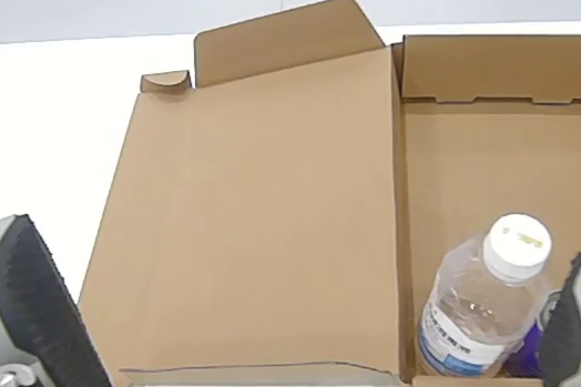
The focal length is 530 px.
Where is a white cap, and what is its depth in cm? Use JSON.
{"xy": [519, 244], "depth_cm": 26.1}
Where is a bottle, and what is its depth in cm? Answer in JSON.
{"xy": [489, 288], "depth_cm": 28.6}
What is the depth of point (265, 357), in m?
0.380
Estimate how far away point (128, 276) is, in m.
0.452
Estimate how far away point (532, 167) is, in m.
0.494
